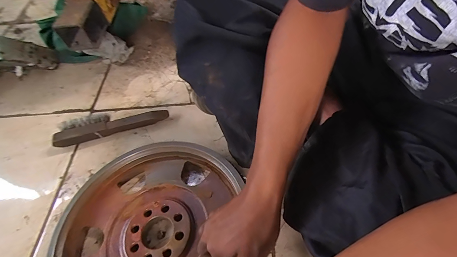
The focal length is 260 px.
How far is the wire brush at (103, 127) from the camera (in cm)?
57.3
